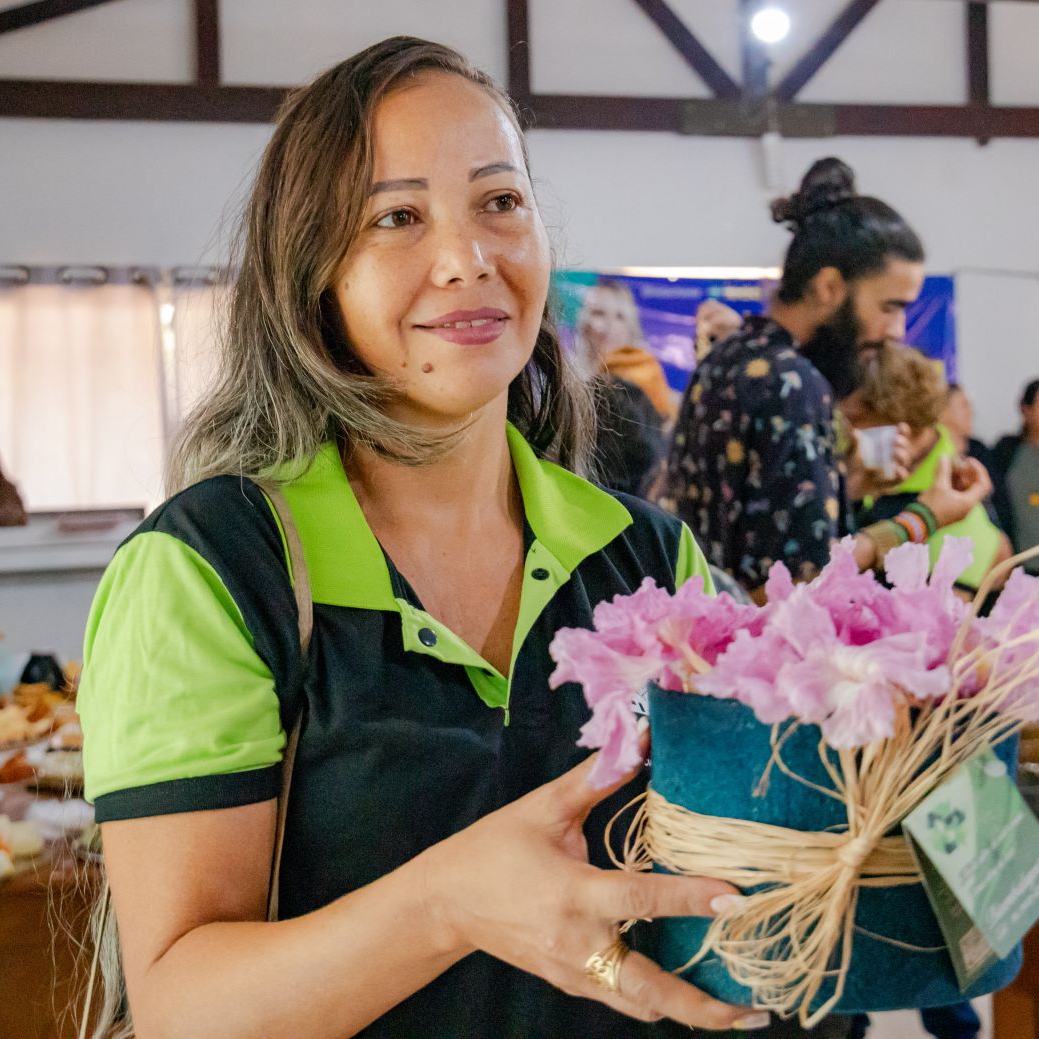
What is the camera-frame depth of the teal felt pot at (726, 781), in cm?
77.0
